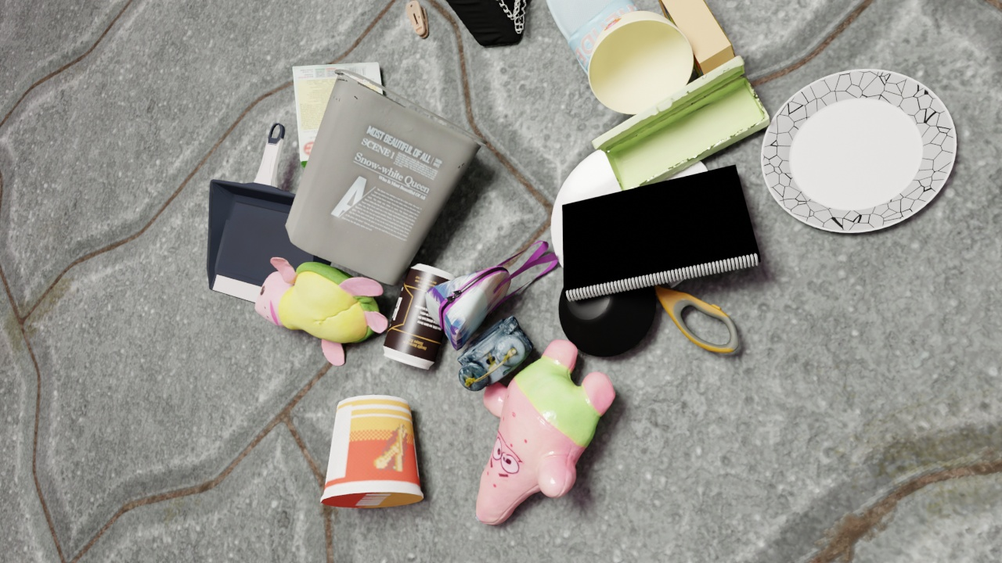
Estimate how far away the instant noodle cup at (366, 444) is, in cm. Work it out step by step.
Opposite edges: (371, 394), (371, 508)
True size ≈ 14.4 cm
Apparent size = 508 - 394 = 114 px
Focal length ≈ 720 px
Depth = focal length * true size / apparent size = 720 * 14.4 / 114 = 90.9 cm
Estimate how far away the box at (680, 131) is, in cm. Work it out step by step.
Opposite edges: (612, 170), (754, 91)
True size ≈ 19.0 cm
Apparent size = sqrt((754 - 612)^2 + (170 - 91)^2) = 162 px
Depth = focal length * true size / apparent size = 720 * 19.0 / 162 = 84.4 cm
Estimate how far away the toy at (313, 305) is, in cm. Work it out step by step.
Opposite edges: (261, 286), (386, 329)
True size ≈ 18.3 cm
Apparent size = sqrt((386 - 261)^2 + (329 - 286)^2) = 132 px
Depth = focal length * true size / apparent size = 720 * 18.3 / 132 = 99.8 cm
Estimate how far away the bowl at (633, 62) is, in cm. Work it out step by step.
Opposite edges: (588, 64), (693, 63)
True size ≈ 12.3 cm
Apparent size = sqrt((693 - 588)^2 + (64 - 63)^2) = 105 px
Depth = focal length * true size / apparent size = 720 * 12.3 / 105 = 84.3 cm
